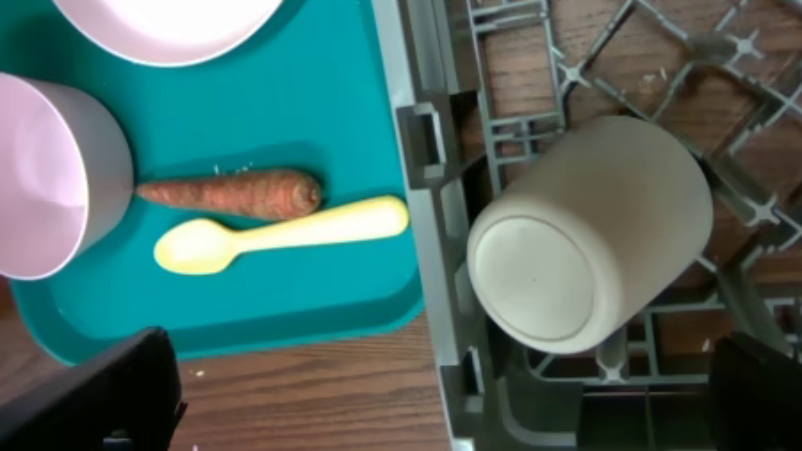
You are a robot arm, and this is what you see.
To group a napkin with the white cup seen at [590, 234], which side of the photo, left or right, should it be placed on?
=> Right.
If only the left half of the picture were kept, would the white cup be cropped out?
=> Yes.
